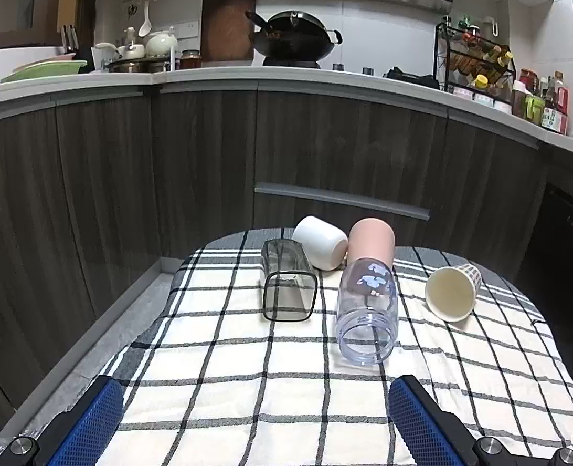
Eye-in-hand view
Q: I want to know how far the white cup at (x=320, y=241) is from the camera.
(A) 25.6 in
(B) 17.4 in
A: (B) 17.4 in
Q: I want to know how far the pink cup at (x=372, y=244) is from the camera.
(A) 16.6 in
(B) 9.2 in
A: (A) 16.6 in
Q: I want to know how far the checked cloth at (x=259, y=428) is from the camera.
(A) 2.5 in
(B) 4.7 in
(C) 8.7 in
A: (C) 8.7 in
Q: I want to know how far the paper cup at (x=452, y=291) is from the camera.
(A) 14.7 in
(B) 23.5 in
A: (A) 14.7 in
Q: I want to know how far the point at (x=404, y=356) is from the camera.
(A) 8.3 in
(B) 12.4 in
A: (B) 12.4 in
Q: I want to know how far the point at (x=87, y=107) is from the camera.
(A) 52.4 in
(B) 100.5 in
(C) 27.4 in
A: (C) 27.4 in
Q: Please identify which of the point at (x=129, y=199) and the point at (x=41, y=89) is nearest the camera.
(A) the point at (x=41, y=89)
(B) the point at (x=129, y=199)
A: (A) the point at (x=41, y=89)
